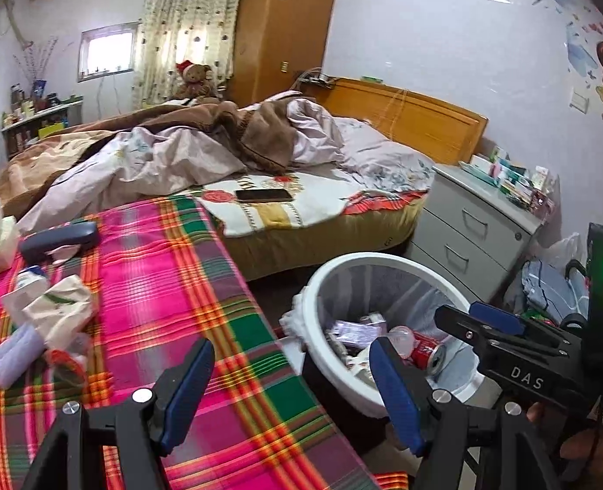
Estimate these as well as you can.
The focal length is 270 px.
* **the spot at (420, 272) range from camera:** 37.2 centimeters
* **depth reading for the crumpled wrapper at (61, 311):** 16.6 centimeters
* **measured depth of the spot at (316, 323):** 26.0 centimeters
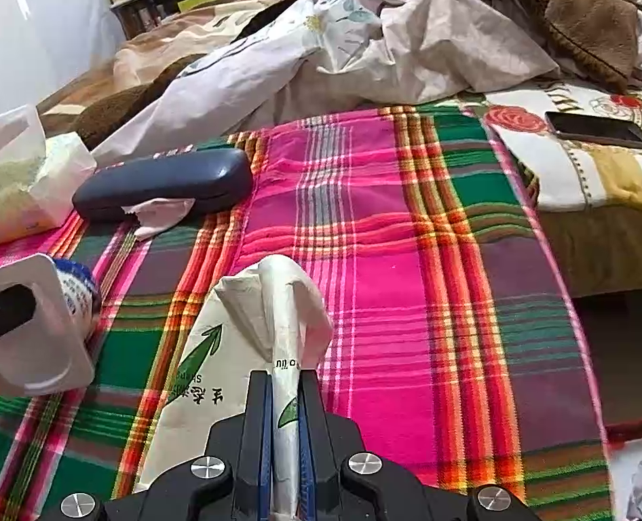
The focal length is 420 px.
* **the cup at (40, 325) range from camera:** 15.1 centimeters
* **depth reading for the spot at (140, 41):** 98.8 centimeters
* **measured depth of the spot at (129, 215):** 27.7 centimeters
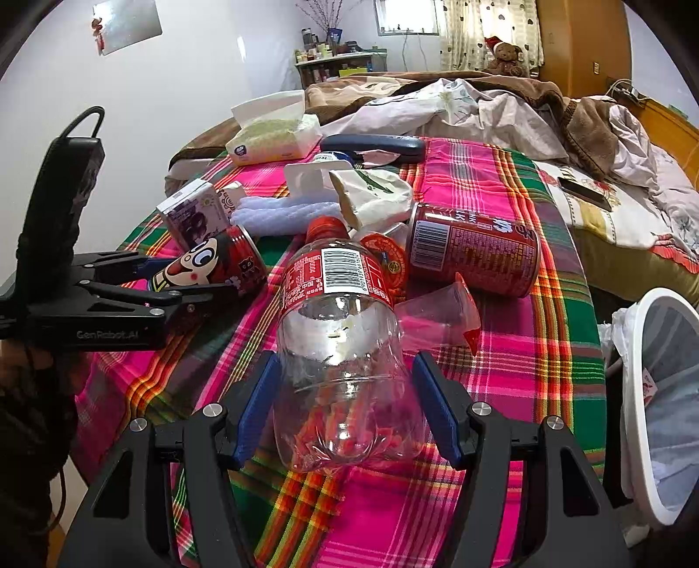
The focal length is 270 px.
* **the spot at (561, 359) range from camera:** 12.7 centimeters
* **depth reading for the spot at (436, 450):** 11.3 centimeters
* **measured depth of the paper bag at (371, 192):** 19.1 centimeters
